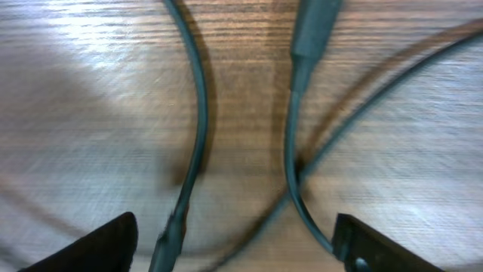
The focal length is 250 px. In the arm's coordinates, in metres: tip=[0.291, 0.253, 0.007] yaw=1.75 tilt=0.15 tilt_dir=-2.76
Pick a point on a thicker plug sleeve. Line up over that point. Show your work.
Thicker plug sleeve: at (309, 34)
Where the gripper would land: (240, 199)
Offset right in the picture ≈ 0.024 m
Offset up in the picture ≈ 0.071 m
Picture right, in the arm's axes = (cos(yaw), sin(yaw)) = (cos(1.75), sin(1.75)) = (-0.178, 0.984)
Picture up, in the arm's axes = (-sin(yaw), cos(yaw)) = (-0.984, -0.178)
Move = offset right × picture right + offset up × picture up = 0.024 × (-0.178, 0.984) + 0.071 × (-0.984, -0.178) = (-0.074, 0.011) m
Goal = tip + move = (0.291, 0.253) + (-0.074, 0.011) = (0.217, 0.264) m
Distance to move = √((-0.074)² + 0.011²) = 0.075 m
Lined up before the move (within 0.02 m)? 0.075 ≥ 0.02, so no
